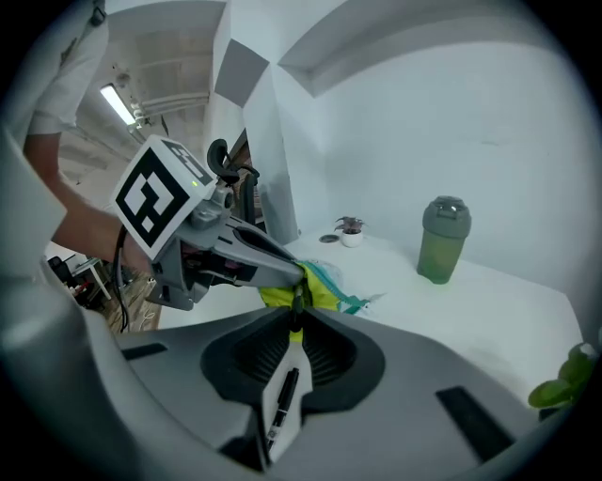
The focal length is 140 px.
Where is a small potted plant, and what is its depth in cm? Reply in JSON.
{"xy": [352, 238], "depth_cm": 36.6}
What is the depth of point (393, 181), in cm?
39.0
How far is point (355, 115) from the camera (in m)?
0.389
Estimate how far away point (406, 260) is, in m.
0.288
